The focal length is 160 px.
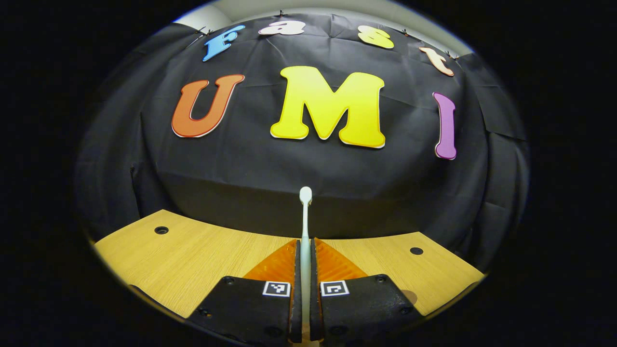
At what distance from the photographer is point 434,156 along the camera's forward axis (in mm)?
393

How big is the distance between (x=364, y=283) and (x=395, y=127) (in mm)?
481

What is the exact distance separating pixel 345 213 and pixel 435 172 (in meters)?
0.37

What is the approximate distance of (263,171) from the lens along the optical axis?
0.40 metres

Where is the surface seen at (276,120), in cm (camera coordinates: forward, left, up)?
(40.2, 8.4, 18.2)

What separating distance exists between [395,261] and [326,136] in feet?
1.41

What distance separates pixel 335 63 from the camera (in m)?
0.38

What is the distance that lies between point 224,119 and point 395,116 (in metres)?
0.53

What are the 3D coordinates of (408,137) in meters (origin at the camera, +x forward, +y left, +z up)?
(0.397, -0.322, 0.146)

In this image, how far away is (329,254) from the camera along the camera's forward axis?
0.11m

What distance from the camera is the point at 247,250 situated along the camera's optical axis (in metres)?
0.32

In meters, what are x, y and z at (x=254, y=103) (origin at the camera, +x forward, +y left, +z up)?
(0.396, 0.158, 0.254)

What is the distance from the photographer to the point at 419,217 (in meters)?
0.45

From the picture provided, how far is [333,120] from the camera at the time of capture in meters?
0.40

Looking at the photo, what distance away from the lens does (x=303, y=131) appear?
15.92 inches

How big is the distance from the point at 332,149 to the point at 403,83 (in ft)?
1.36

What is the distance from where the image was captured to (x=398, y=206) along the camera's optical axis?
1.427ft
